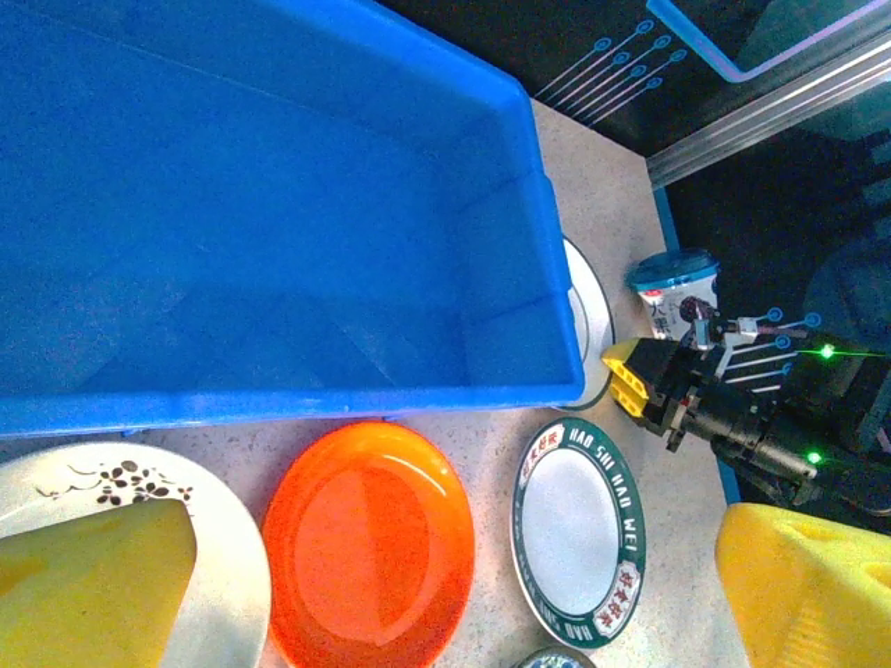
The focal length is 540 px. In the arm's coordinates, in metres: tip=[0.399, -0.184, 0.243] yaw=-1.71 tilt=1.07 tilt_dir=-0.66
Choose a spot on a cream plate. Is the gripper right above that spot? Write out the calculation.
Cream plate: at (63, 483)
Going straight down, the gripper lands at: (127, 543)
Gap right in the picture ≈ -0.032 m
Gap up in the picture ≈ 0.024 m
Picture right, in the arm's axes = (cos(yaw), sin(yaw)) = (cos(-1.71), sin(-1.71)) = (-0.139, -0.990)
Picture up, in the arm's axes = (-sin(yaw), cos(yaw)) = (0.990, -0.139)
Move = gap right × picture right + gap up × picture up = -0.032 × (-0.139, -0.990) + 0.024 × (0.990, -0.139) = (0.028, 0.028) m
Target = tip + move = (0.399, -0.184) + (0.028, 0.028) = (0.427, -0.156) m
Length of the move = √(0.028² + 0.028²) = 0.040 m
Lined up (within 0.02 m)? 0.040 ≥ 0.02, so no
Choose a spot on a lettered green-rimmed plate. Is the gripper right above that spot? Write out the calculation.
Lettered green-rimmed plate: at (577, 514)
Going straight down, the gripper lands at: (127, 543)
Gap right in the picture ≈ 0.343 m
Gap up in the picture ≈ 0.032 m
Picture right, in the arm's axes = (cos(yaw), sin(yaw)) = (cos(-1.71), sin(-1.71)) = (-0.139, -0.990)
Picture up, in the arm's axes = (-sin(yaw), cos(yaw)) = (0.990, -0.139)
Move = gap right × picture right + gap up × picture up = 0.343 × (-0.139, -0.990) + 0.032 × (0.990, -0.139) = (-0.016, -0.344) m
Target = tip + move = (0.399, -0.184) + (-0.016, -0.344) = (0.383, -0.528) m
Length of the move = √((-0.016)² + (-0.344)²) = 0.344 m
Lined up (within 0.02 m)? 0.344 ≥ 0.02, so no
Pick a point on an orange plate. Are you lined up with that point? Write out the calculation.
Orange plate: at (369, 525)
Going straight down, the gripper lands at: (127, 543)
Gap right in the picture ≈ 0.133 m
Gap up in the picture ≈ 0.015 m
Picture right, in the arm's axes = (cos(yaw), sin(yaw)) = (cos(-1.71), sin(-1.71)) = (-0.139, -0.990)
Picture up, in the arm's axes = (-sin(yaw), cos(yaw)) = (0.990, -0.139)
Move = gap right × picture right + gap up × picture up = 0.133 × (-0.139, -0.990) + 0.015 × (0.990, -0.139) = (-0.004, -0.134) m
Target = tip + move = (0.399, -0.184) + (-0.004, -0.134) = (0.395, -0.318) m
Length of the move = √((-0.004)² + (-0.134)²) = 0.134 m
Lined up (within 0.02 m)? 0.134 ≥ 0.02, so no
